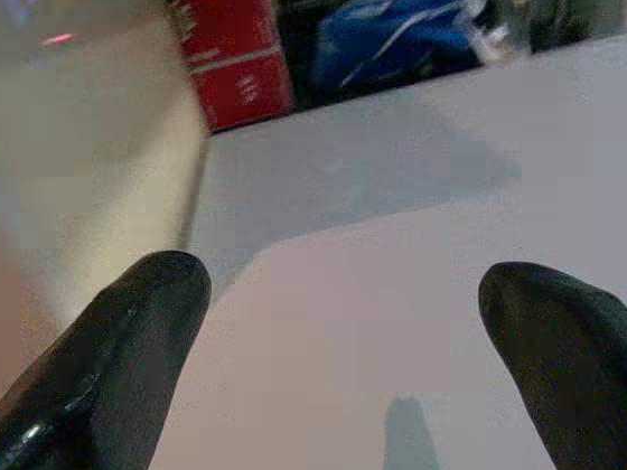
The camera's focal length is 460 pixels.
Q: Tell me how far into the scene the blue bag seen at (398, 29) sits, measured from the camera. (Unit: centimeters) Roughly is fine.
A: Roughly 75 cm
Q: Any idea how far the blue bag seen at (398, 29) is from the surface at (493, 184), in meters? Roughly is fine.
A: Roughly 0.50 m
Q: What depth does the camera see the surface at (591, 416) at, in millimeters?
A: Roughly 68 mm
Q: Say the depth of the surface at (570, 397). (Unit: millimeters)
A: Roughly 73 mm
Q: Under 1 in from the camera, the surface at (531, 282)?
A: No
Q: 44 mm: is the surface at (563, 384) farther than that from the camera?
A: Yes
